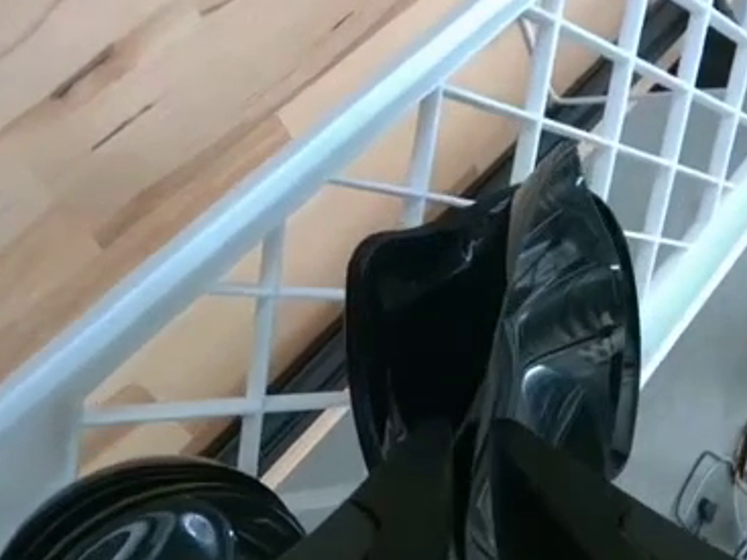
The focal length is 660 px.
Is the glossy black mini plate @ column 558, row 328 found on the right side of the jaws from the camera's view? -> Yes
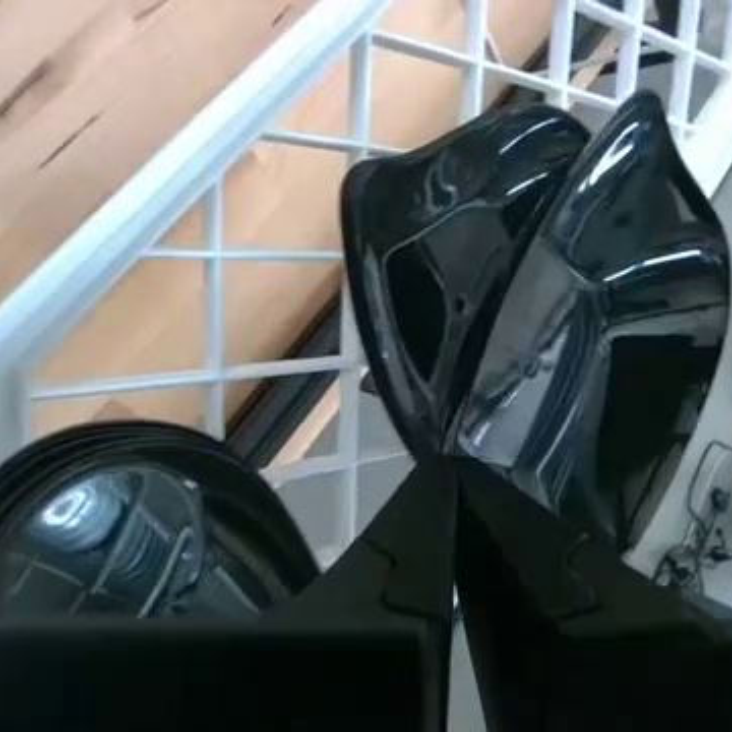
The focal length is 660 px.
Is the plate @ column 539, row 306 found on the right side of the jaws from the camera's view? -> Yes
